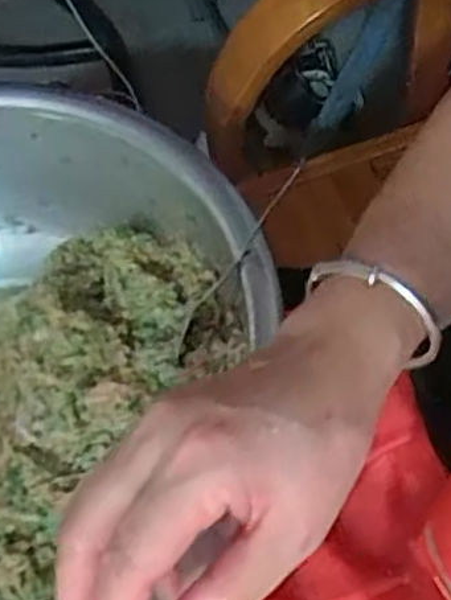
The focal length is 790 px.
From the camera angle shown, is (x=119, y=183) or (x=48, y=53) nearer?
(x=119, y=183)

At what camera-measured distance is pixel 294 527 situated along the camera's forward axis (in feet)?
0.91

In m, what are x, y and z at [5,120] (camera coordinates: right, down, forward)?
(-0.152, -0.125, 0.548)

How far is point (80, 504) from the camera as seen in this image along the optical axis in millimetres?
279

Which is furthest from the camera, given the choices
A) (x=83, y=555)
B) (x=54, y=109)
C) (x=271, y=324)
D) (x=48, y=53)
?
(x=48, y=53)

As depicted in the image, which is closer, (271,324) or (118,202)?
(271,324)

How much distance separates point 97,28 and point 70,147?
1.03m

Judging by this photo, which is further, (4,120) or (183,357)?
(4,120)

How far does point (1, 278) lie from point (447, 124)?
362mm

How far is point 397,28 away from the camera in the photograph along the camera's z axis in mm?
1044

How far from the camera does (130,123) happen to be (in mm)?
512

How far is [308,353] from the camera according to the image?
307mm

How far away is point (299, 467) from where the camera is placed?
0.899ft

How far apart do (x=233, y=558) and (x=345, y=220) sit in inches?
21.49

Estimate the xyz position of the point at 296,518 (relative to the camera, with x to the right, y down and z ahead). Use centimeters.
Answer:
(2.5, 7.4, 27.6)

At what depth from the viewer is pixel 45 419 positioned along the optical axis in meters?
0.48

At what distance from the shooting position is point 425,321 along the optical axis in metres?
0.34

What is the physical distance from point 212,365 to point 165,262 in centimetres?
10.1

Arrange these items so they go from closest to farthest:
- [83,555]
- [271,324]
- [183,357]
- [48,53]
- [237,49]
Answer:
[83,555]
[271,324]
[183,357]
[237,49]
[48,53]

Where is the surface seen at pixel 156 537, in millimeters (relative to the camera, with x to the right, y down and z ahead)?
(-21, 74, 259)

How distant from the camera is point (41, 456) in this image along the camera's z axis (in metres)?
0.47

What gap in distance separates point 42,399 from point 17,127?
0.20m

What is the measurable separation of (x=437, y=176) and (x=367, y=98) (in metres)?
0.78
